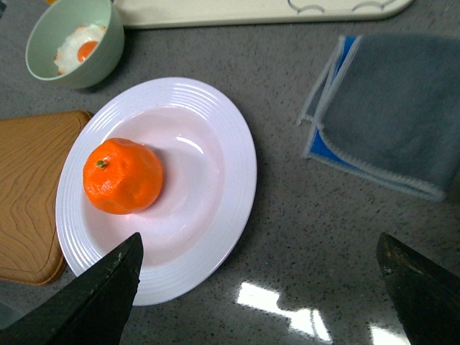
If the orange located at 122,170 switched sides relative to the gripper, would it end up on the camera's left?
No.
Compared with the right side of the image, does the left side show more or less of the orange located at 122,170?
More.
